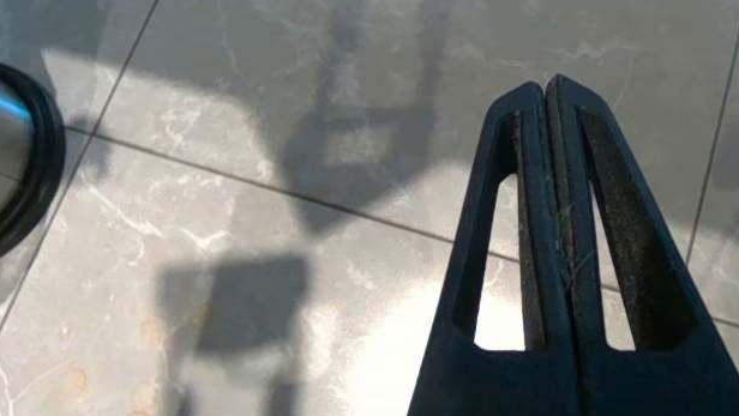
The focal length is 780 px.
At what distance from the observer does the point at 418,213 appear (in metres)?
0.723

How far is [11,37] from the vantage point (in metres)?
0.865

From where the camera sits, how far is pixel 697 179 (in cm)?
66.5

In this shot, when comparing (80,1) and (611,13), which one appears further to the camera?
(80,1)

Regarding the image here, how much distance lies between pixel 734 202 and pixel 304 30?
1.488ft

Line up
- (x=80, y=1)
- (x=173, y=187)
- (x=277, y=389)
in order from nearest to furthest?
(x=277, y=389) < (x=173, y=187) < (x=80, y=1)

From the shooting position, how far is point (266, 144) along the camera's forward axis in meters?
0.774

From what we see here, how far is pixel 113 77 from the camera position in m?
0.829

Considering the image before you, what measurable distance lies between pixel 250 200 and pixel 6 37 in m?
0.337

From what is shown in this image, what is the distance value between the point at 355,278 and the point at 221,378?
0.148m

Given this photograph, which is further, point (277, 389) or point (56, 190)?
point (56, 190)

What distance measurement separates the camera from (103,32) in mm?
843

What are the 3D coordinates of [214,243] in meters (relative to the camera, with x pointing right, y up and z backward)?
(-0.142, -0.032, -0.764)

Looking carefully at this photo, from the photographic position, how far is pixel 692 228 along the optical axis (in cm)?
65.7

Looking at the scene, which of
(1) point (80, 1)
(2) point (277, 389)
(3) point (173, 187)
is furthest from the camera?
(1) point (80, 1)

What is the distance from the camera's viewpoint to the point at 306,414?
708 millimetres

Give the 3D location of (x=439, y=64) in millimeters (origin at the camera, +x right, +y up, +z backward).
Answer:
(71, 143, -752)

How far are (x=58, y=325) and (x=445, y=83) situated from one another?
0.430 metres

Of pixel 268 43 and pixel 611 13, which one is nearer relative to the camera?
pixel 611 13

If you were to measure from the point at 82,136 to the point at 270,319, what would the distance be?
278 mm

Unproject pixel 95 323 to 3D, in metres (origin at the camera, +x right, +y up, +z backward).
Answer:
(-0.250, -0.105, -0.773)

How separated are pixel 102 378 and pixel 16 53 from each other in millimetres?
358

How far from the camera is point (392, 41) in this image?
2.522 feet
